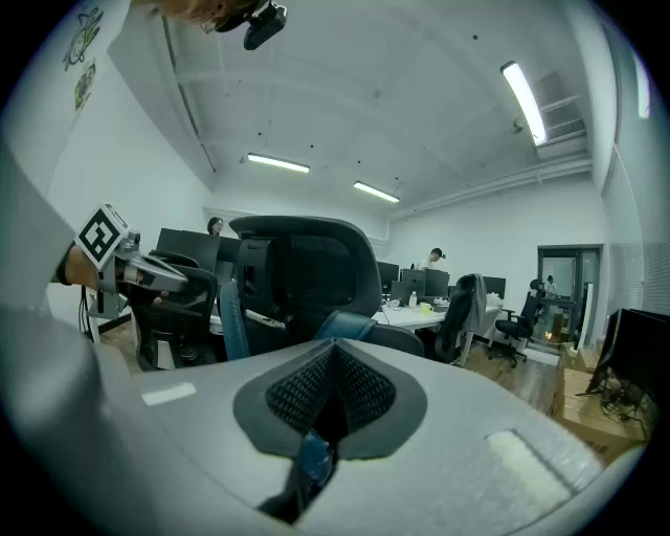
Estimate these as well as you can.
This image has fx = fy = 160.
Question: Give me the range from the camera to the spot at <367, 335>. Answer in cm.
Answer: 21.1

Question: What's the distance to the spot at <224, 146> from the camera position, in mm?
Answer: 2434

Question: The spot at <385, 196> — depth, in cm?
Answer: 313.7

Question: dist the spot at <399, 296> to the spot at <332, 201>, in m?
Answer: 3.181

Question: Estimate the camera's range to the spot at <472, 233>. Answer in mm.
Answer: 2343

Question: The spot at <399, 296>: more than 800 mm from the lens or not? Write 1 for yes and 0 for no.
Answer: 1

